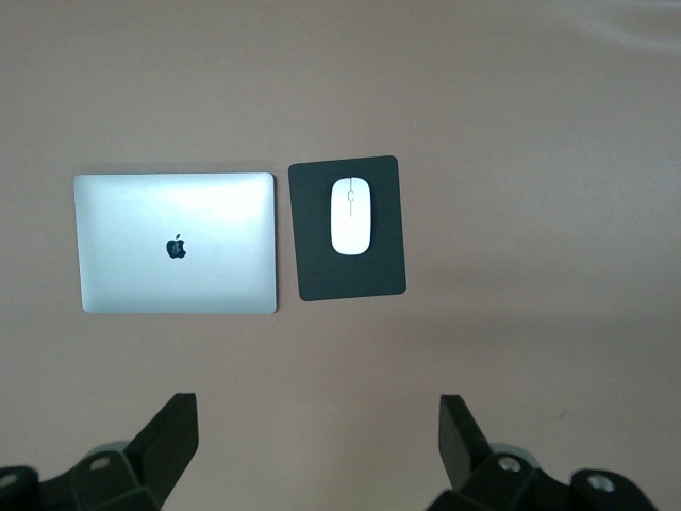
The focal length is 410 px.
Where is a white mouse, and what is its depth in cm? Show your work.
Pixel: (351, 194)
Edge pixels: (351, 178), (351, 254)
Apparent size = 254 - 178 = 76 px
Physical size ≈ 11.3 cm
Depth = focal length * physical size / apparent size = 410 * 11.3 / 76 = 61.0 cm
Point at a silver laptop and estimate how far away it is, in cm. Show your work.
Pixel: (171, 242)
Edge pixels: (77, 245), (274, 243)
Apparent size = sqrt((274 - 77)^2 + (245 - 243)^2) = 197 px
Physical size ≈ 30.5 cm
Depth = focal length * physical size / apparent size = 410 * 30.5 / 197 = 63.5 cm
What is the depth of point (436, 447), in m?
0.657
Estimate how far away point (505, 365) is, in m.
0.643
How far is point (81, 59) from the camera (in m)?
0.607
